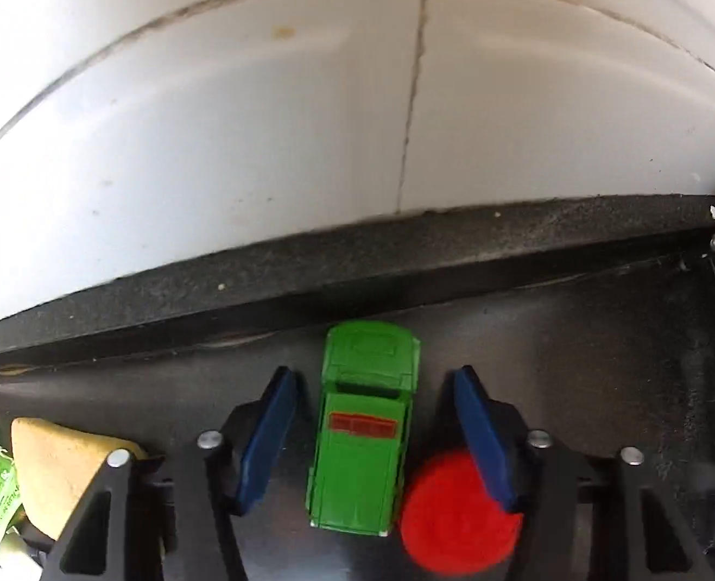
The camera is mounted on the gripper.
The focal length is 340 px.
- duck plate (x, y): not in view
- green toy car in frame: yes
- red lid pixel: 456,523
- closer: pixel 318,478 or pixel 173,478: pixel 173,478
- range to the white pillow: no white pillow in this image
